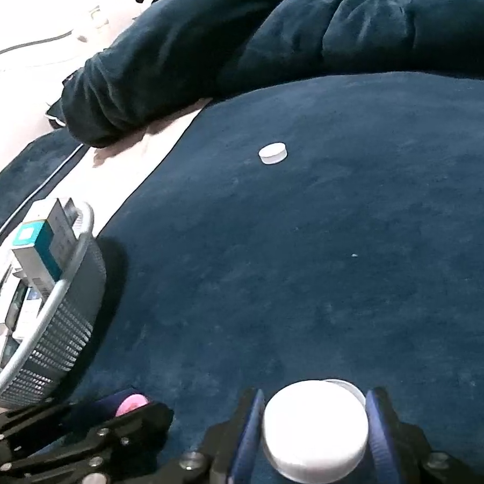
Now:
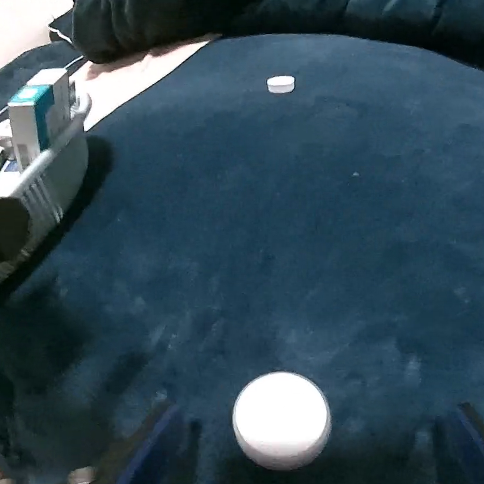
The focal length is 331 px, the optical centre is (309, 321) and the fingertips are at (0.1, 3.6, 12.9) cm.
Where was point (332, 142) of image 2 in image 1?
[329, 214]
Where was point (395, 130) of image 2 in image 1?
[391, 181]
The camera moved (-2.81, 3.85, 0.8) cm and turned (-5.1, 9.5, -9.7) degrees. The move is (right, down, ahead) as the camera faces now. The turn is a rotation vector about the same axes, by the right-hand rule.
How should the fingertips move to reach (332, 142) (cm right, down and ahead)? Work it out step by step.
Match in image 1: (329, 214)
Lens distortion: too large to triangulate
Estimated depth ≈ 23.5 cm
Right of the camera ≈ 1.8 cm
Down from the camera ≈ -14.2 cm
Offset = (right, down, depth) − fingertips = (1.8, -14.2, 23.5) − (0.1, 3.6, 12.9) = (1.7, -17.8, 10.6) cm
Is that point where the fingertips would close? no
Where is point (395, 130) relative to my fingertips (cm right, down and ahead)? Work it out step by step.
Match in image 1: (391, 181)
Lens distortion: too large to triangulate
Estimated depth ≈ 24.5 cm
Right of the camera ≈ 7.5 cm
Down from the camera ≈ -16.5 cm
Offset = (right, down, depth) − fingertips = (7.5, -16.5, 24.5) − (0.1, 3.6, 12.9) = (7.4, -20.1, 11.6) cm
Is that point where the fingertips would close? no
